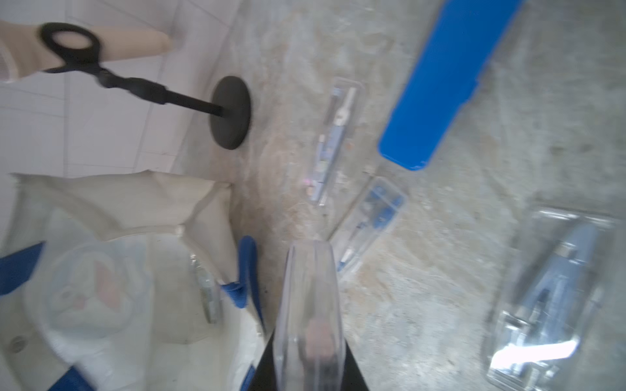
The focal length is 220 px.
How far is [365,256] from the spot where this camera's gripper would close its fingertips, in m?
0.18

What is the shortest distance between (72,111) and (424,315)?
0.65 meters

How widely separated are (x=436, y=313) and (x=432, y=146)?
153 mm

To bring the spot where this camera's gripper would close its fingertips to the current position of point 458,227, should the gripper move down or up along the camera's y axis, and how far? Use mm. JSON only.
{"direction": "up", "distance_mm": 30}

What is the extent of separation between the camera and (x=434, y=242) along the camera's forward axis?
8.46 inches

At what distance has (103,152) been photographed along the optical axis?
0.50 m

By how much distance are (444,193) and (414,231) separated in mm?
45

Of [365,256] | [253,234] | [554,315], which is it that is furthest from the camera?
[253,234]

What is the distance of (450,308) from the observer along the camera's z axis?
8.29 inches

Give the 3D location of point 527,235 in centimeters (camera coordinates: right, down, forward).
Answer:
(17.5, 2.3, 17.3)

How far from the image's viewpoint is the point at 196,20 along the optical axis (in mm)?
378

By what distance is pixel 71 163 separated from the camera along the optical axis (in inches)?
19.19

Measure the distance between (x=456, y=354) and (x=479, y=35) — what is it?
0.858ft

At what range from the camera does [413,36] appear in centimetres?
21.5

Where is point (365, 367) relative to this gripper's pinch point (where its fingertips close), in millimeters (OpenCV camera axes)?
(74, 141, 180)

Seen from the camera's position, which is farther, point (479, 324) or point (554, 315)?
point (479, 324)

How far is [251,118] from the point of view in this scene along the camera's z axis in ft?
1.24

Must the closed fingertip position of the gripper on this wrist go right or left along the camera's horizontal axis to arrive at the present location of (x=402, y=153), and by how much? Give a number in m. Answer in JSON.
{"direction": "right", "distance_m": 0.094}

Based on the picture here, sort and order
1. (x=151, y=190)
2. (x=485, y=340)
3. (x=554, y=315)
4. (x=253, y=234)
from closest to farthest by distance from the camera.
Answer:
(x=554, y=315), (x=485, y=340), (x=151, y=190), (x=253, y=234)

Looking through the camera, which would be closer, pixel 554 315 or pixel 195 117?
pixel 554 315

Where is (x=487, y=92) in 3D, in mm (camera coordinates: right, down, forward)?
(152, -87, 183)

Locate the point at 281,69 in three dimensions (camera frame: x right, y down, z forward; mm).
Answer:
(-36, -186, 327)

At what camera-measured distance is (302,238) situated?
1.067ft

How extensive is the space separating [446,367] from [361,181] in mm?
194

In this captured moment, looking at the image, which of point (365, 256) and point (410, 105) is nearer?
point (410, 105)

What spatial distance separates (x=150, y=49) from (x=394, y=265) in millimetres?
434

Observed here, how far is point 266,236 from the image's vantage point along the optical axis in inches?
14.90
